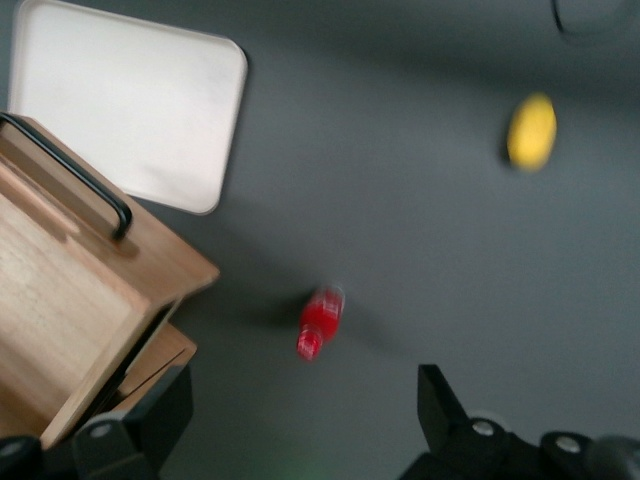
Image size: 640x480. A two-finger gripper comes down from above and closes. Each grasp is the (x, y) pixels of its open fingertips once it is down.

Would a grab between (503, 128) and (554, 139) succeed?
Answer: Yes

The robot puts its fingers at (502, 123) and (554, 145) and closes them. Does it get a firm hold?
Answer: Yes

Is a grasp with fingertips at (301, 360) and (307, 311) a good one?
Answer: Yes

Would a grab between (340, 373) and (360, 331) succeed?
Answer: No

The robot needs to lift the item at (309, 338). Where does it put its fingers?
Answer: [[287, 325], [332, 353]]

